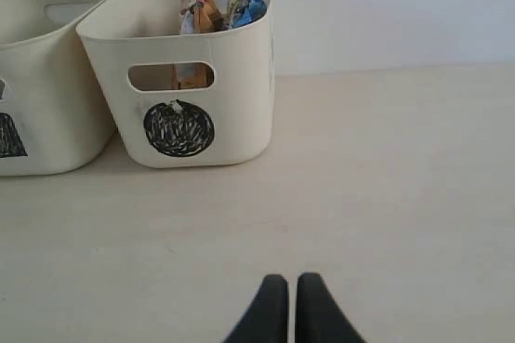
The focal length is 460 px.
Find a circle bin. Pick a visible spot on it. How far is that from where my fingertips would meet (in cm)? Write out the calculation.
Where the fingertips would meet: pixel (293, 304), depth ≈ 12.0 cm
Circle bin: pixel (114, 46), depth ≈ 39.2 cm
Ahead = object depth - fingertip depth = 39.2 - 12.0 = 27.2 cm
Right of the fingertips ≈ -15.3 cm
Down from the fingertips ≈ -14.8 cm
Total distance = sqrt(ahead^2 + right^2 + down^2) = sqrt(27.2^2 + (-15.3)^2 + (-14.8)^2) = 34.5 cm
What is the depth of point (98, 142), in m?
0.51
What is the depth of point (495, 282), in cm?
33.5
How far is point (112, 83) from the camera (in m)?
0.42
